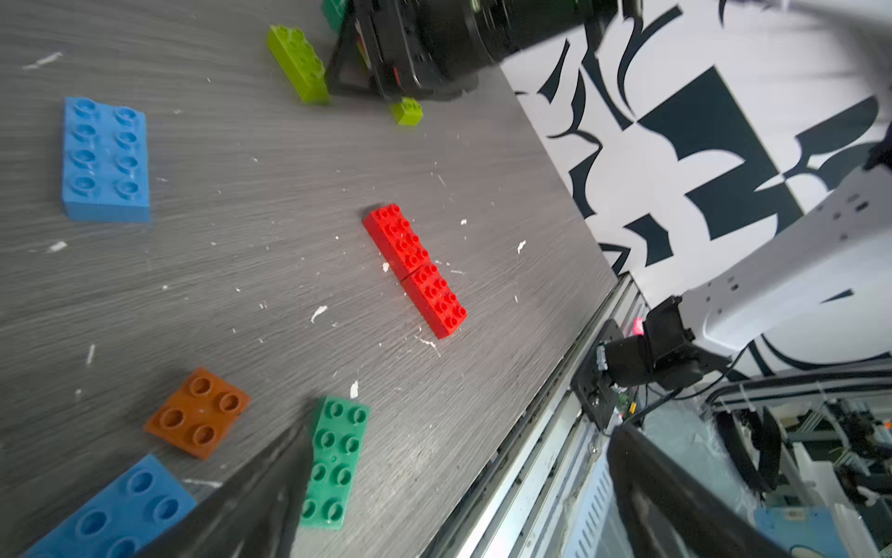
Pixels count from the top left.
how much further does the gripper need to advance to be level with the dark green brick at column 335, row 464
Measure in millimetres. 57 millimetres
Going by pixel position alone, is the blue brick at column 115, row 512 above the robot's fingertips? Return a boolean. false
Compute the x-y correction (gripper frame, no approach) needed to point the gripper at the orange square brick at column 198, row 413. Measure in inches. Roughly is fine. left 5 inches; down 2 inches
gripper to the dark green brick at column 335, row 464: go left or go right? left
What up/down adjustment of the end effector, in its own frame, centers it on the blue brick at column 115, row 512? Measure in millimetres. down 54 millimetres
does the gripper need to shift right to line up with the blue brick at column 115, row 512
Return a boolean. false
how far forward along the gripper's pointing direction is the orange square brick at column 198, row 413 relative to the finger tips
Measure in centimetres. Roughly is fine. 5 centimetres
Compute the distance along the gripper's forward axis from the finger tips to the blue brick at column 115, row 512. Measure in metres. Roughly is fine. 0.01 metres
